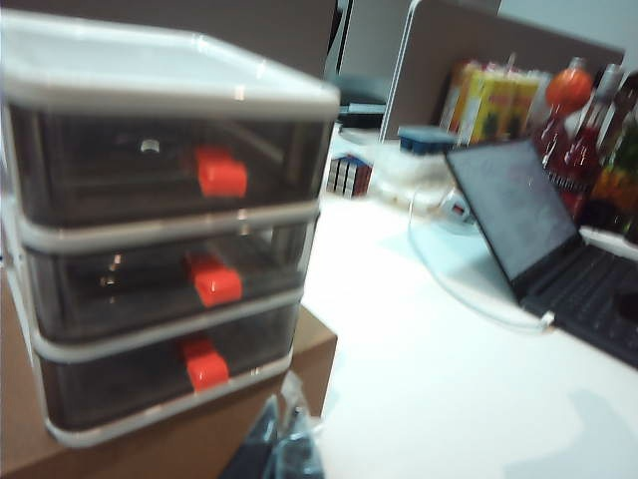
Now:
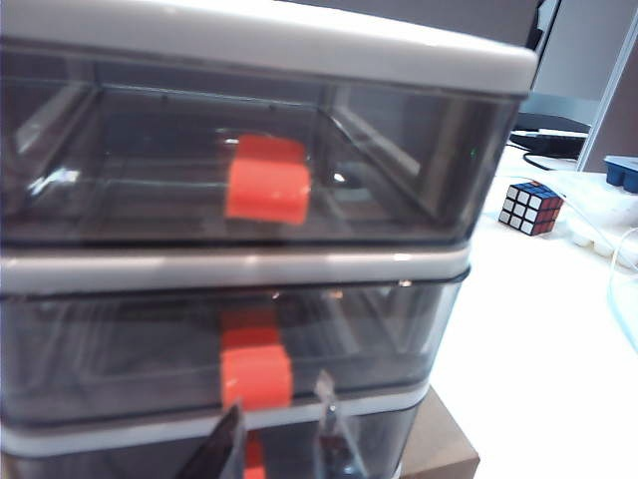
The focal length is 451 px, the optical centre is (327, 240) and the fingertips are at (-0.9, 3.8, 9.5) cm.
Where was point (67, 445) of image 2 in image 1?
[102, 351]
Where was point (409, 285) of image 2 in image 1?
[288, 227]
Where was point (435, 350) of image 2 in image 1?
[305, 266]
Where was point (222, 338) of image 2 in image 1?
[189, 270]
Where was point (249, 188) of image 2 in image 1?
[213, 178]
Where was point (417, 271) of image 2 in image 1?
[292, 218]
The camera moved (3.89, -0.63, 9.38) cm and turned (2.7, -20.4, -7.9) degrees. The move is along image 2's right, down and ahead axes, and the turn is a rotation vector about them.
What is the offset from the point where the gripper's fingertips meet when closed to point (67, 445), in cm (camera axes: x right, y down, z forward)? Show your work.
Same point in image 1: (102, 351)
Lens distortion: small
Corrected for the turn = (102, 351) rotated by (-2.7, 20.4, 7.9) degrees = (264, 342)
Disparity in x = 264 - 67 = 197 px
Pixels from centre = 264 - 327 = -63 px
Depth = (focal length · move right - pixels from centre · move ahead) / disparity = (451 · 3.89 - (-63) · 9.38) / 197 = (1754.39 - (-590.94)) / 197 = 2345.33 / 197 = 11.9 cm
Right of the camera = (x - centre x) · depth / focal length = (67 - 327) · 11.9 / 451 = -6.9 cm
Down from the camera = (y - centre y) · depth / focal length = (445 - 240) · 11.9 / 451 = 5.4 cm
Offset = (right, down, depth) - fingertips = (-6.9, 5.4, 11.9) - (-0.9, 3.8, 9.5) = (-6.0, 1.6, 2.4) cm
Is that point where the fingertips would close? no
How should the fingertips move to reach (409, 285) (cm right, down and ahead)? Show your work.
Same point in image 1: (288, 227)
Lens distortion: small
Corrected for the turn = (288, 227) rotated by (-2.7, 20.4, 7.9) degrees = (452, 254)
Disparity in x = 452 - 409 = 43 px
Pixels from centre = 452 - 327 = 125 px
Depth = (focal length · move right - pixels from centre · move ahead) / disparity = (451 · 3.89 - 125 · 9.38) / 43 = (1754.39 - 1172.5) / 43 = 581.89 / 43 = 13.5 cm
Right of the camera = (x - centre x) · depth / focal length = (409 - 327) · 13.5 / 451 = 2.5 cm
Down from the camera = (y - centre y) · depth / focal length = (285 - 240) · 13.5 / 451 = 1.3 cm
Offset = (right, down, depth) - fingertips = (2.5, 1.3, 13.5) - (-0.9, 3.8, 9.5) = (3.4, -2.5, 4.0) cm
Is that point where the fingertips would close? no
